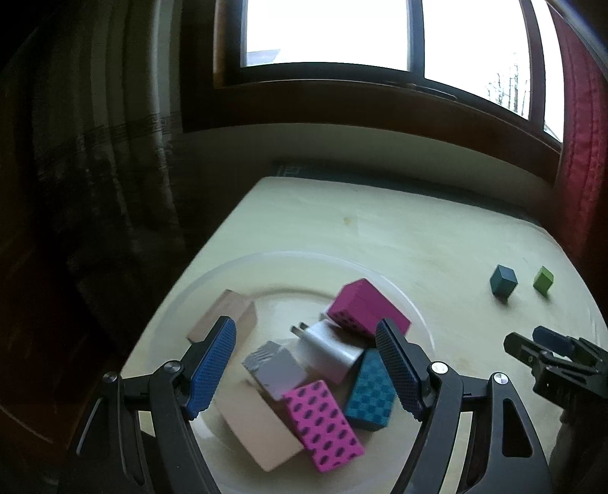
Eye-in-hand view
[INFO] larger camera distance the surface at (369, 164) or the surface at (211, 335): surface at (369, 164)
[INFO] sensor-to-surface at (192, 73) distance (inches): 17
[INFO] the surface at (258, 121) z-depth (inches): 20
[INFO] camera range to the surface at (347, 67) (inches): 18
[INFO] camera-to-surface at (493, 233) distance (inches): 14
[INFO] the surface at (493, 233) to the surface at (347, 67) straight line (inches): 21
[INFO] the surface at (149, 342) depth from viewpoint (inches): 7
